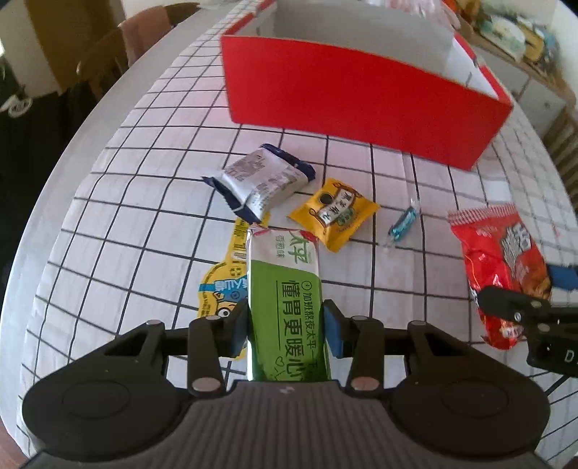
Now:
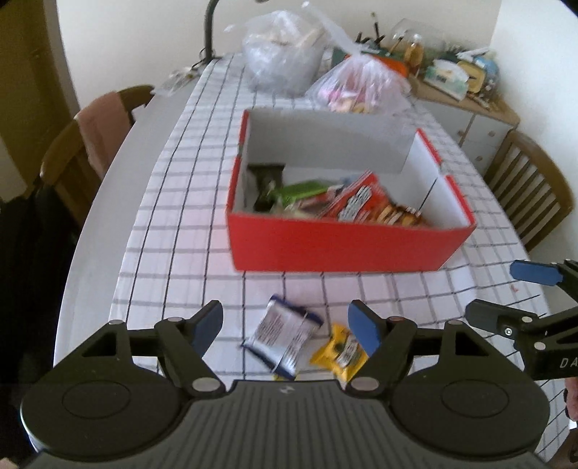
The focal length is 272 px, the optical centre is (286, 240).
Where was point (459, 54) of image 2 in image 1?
[518, 18]
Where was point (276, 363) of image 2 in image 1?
[242, 201]
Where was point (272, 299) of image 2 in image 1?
[262, 147]
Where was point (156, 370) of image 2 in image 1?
[117, 206]
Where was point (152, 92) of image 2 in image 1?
[198, 6]
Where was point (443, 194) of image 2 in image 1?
[477, 82]
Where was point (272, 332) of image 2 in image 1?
[247, 170]
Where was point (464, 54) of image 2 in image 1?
[524, 20]
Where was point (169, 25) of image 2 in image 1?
out of view
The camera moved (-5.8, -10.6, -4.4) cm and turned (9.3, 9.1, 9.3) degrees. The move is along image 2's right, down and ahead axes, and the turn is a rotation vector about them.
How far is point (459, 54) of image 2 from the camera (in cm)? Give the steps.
Match in image 1: (518, 18)
Lens distortion: too large to triangulate
Depth ≈ 73.2 cm
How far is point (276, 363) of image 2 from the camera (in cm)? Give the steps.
Match in image 1: (242, 201)
Lens distortion: too large to triangulate
Depth ≈ 23.8 cm
